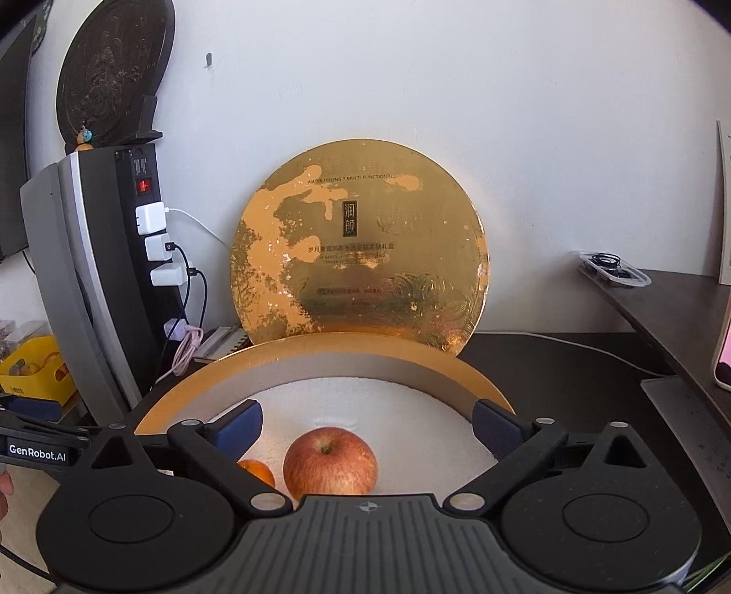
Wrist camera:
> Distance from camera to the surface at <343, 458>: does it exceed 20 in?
no
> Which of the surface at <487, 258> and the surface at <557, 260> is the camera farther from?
the surface at <557, 260>
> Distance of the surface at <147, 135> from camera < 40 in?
yes
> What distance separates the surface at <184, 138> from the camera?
19.2 in
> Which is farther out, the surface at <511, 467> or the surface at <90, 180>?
the surface at <90, 180>
